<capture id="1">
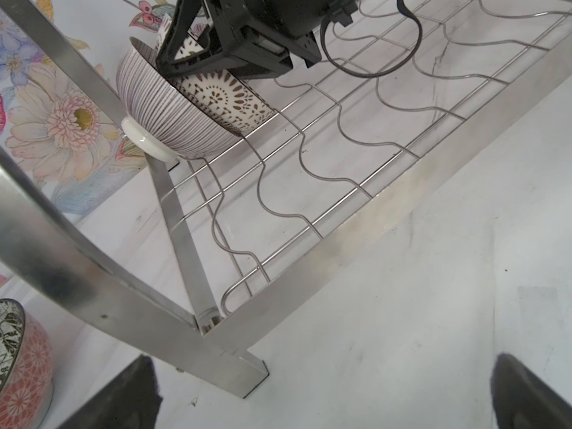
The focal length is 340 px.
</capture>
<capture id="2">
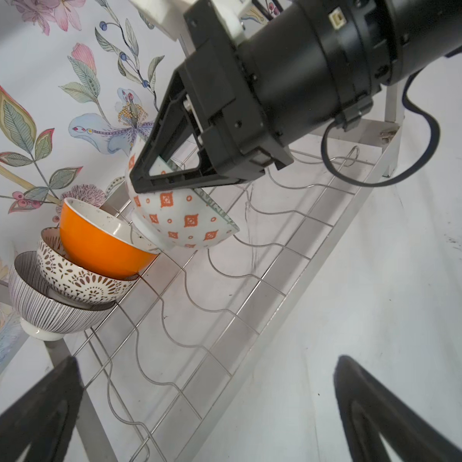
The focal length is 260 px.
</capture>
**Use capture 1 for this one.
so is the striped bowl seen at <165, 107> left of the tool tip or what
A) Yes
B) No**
A)

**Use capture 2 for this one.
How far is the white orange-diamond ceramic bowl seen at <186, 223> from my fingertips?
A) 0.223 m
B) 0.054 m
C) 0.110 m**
C)

